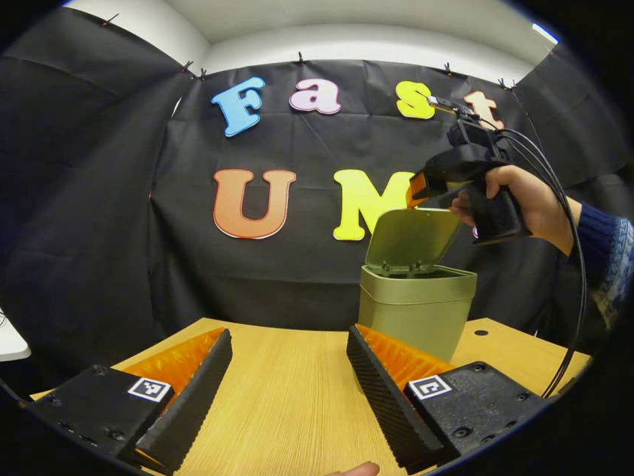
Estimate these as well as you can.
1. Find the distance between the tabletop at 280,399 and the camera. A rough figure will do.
13 inches
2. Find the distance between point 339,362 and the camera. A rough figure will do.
19 inches
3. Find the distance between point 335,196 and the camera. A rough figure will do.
33 inches
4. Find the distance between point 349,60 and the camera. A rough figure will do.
34 inches
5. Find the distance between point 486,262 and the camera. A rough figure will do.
29 inches
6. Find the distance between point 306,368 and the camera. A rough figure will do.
18 inches
